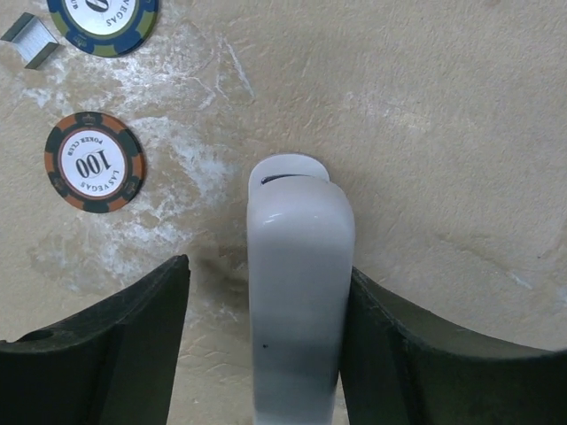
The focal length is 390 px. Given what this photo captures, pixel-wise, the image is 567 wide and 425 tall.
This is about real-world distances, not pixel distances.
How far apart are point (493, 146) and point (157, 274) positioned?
0.126 meters

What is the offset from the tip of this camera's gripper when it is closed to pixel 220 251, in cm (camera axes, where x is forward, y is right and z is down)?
(0.9, -1.4, -1.2)

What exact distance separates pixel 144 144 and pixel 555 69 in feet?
0.486

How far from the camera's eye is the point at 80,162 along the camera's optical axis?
0.145 metres

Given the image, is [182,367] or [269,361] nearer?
[269,361]

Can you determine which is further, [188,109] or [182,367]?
[182,367]

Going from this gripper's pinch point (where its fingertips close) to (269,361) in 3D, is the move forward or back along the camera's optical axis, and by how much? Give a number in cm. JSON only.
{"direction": "back", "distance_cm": 3.1}

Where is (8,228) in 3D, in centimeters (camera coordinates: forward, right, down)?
(15.6, -11.8, 0.7)

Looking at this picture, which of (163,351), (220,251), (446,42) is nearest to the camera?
(163,351)

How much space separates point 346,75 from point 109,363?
117mm

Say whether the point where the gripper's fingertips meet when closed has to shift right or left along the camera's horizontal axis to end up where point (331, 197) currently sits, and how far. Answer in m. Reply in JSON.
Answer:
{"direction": "right", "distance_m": 0.024}

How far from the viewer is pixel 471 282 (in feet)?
0.520

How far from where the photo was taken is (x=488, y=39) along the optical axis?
135 millimetres

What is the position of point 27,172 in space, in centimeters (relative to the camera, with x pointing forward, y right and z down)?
(14.9, -10.4, -1.6)

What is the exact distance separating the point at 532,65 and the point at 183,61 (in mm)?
121

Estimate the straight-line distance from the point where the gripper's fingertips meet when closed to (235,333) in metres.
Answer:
0.033

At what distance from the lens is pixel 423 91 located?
139 mm

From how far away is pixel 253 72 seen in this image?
13.8 centimetres

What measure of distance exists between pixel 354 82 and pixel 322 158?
0.029 metres

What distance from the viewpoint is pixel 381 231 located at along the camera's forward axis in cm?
15.3

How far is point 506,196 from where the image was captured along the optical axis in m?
0.149

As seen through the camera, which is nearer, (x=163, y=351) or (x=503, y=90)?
(x=163, y=351)

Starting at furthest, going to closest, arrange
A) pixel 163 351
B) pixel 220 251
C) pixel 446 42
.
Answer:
pixel 220 251
pixel 446 42
pixel 163 351

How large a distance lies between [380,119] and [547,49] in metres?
0.059

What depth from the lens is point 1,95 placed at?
14.1 cm

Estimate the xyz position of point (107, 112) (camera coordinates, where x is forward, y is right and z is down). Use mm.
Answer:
(142, -67, -38)

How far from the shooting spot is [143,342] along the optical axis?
0.294 feet
